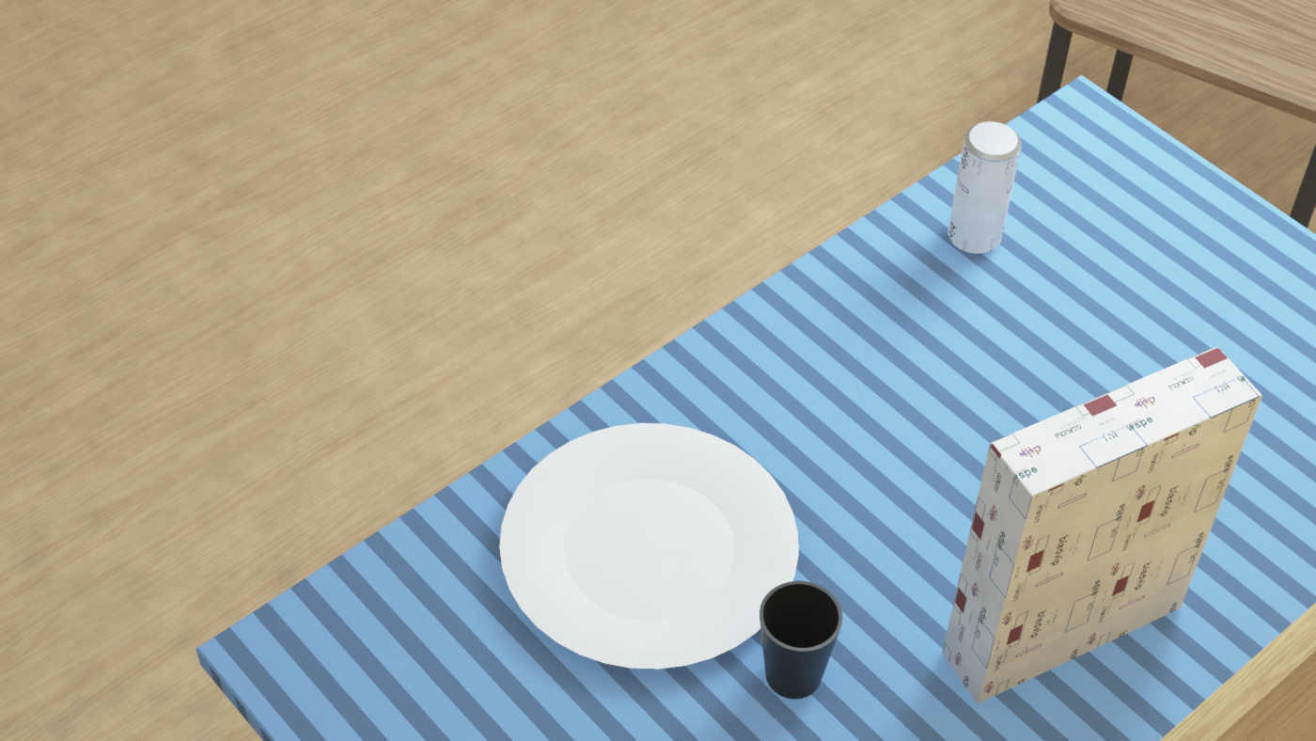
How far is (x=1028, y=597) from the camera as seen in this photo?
1.528m

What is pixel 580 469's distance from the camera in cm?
176.4

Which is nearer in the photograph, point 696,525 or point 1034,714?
point 1034,714

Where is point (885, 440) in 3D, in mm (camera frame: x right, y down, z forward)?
(206, 63, 1803)

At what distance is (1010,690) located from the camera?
1637 millimetres

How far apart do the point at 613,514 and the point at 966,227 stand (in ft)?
1.530

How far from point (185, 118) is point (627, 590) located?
5.788 feet

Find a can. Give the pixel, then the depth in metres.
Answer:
(983, 187), 1.879 metres

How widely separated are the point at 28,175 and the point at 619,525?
67.61 inches

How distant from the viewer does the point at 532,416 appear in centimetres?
280.4

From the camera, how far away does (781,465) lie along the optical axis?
178.3cm

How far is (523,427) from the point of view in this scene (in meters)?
2.791

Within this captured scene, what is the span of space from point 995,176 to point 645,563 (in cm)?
50.3

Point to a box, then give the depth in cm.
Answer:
(1095, 521), 148.9 cm

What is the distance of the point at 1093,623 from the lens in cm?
162.5

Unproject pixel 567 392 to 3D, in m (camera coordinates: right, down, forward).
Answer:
(-0.129, 0.031, 2.832)

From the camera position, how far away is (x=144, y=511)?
2.690m

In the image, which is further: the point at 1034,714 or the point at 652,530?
the point at 652,530

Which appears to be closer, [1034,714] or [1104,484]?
[1104,484]
